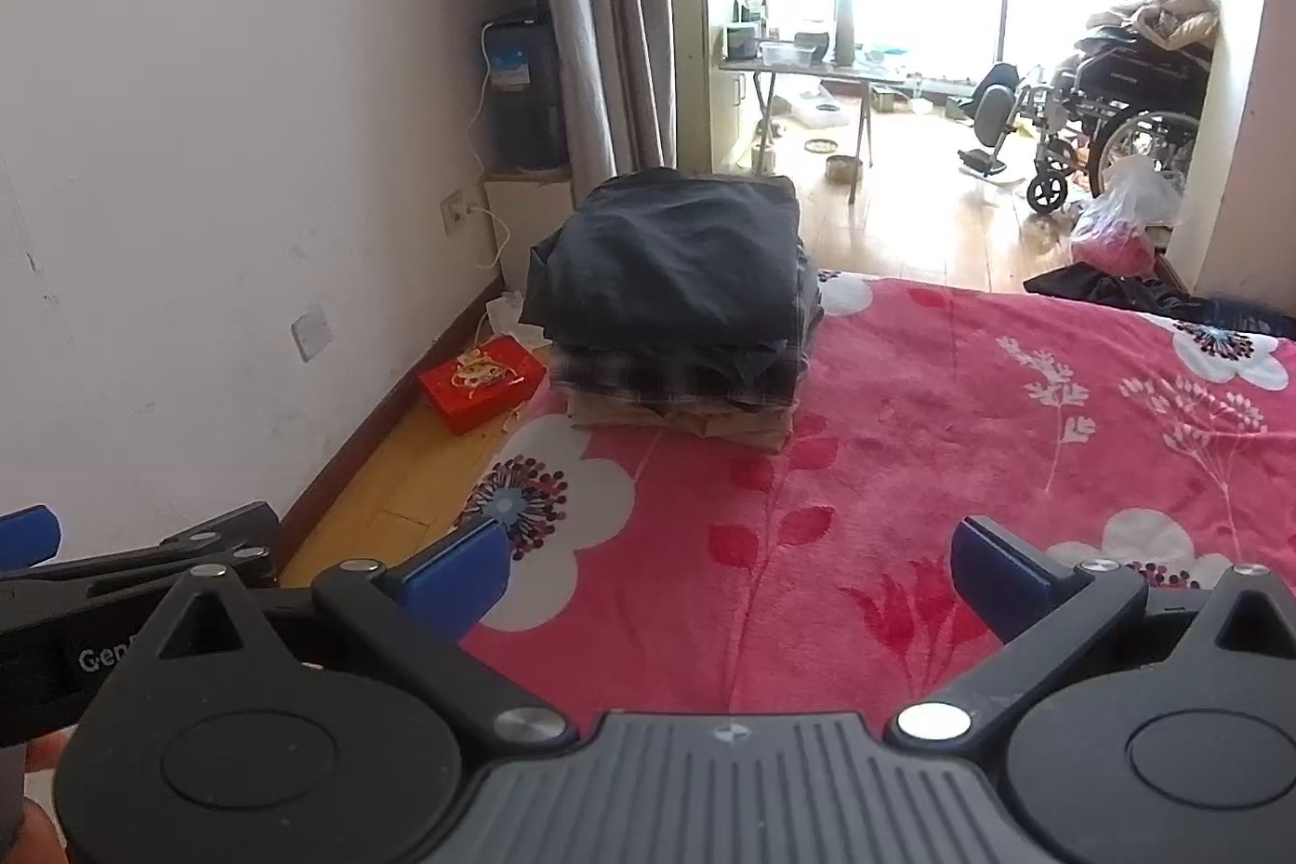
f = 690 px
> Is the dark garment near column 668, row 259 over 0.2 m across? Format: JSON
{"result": true}
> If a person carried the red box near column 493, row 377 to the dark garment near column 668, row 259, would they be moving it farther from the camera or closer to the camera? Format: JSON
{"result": "closer"}
